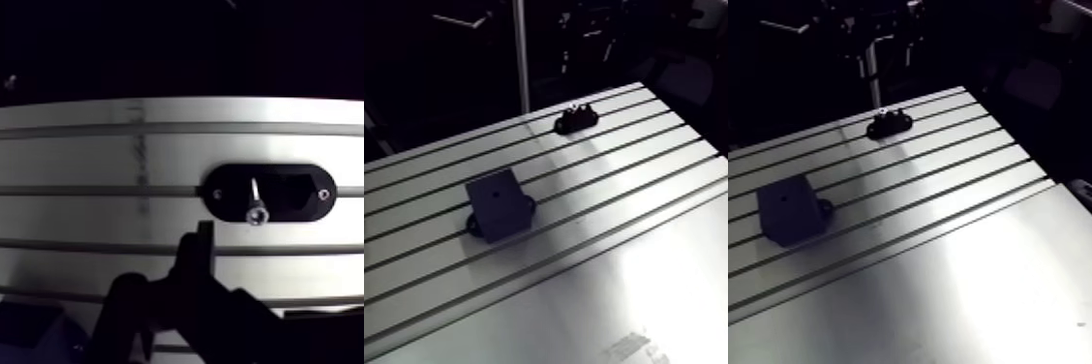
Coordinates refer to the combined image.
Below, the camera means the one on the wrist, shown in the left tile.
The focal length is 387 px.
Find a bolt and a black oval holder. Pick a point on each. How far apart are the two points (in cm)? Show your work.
Bolt: at (255, 202), depth ≈ 25.7 cm
Black oval holder: at (295, 186), depth ≈ 28.5 cm
Gap across the image ≈ 3.3 cm
Depth gap = 28.5 - 25.7 = 2.8 cm
Total distance = √(gap across the image² + depth gap²) = √(3.3² + 2.8²) = 4.3 cm
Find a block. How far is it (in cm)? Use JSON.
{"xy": [14, 331], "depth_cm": 27.7}
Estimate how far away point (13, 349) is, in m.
0.256
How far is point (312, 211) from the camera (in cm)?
29.4
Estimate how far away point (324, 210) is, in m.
0.295
